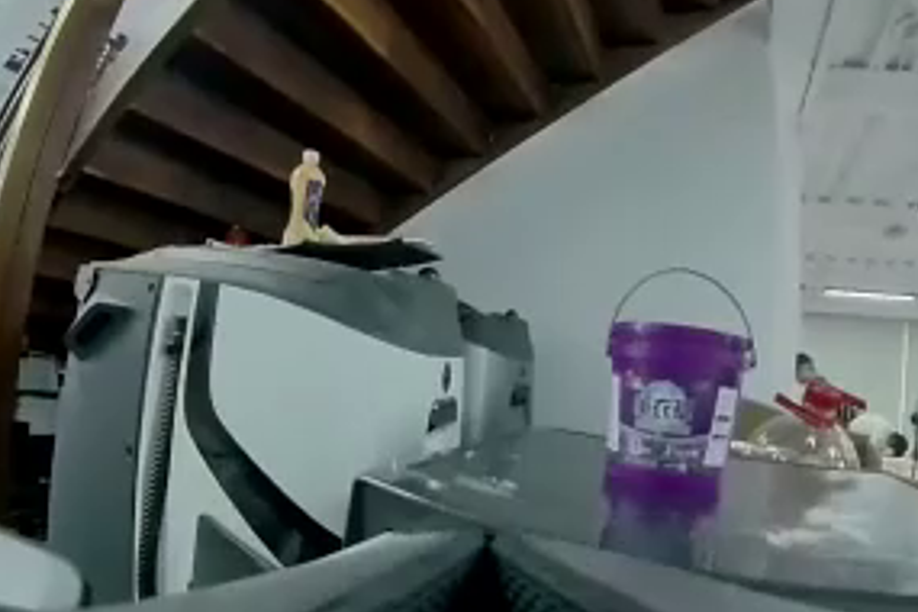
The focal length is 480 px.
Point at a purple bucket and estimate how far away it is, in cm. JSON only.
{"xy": [671, 375], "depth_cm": 47.8}
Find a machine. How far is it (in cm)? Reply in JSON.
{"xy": [230, 397], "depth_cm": 59.5}
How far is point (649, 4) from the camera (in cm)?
154.6
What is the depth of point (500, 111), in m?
1.859
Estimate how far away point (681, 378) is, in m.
0.474
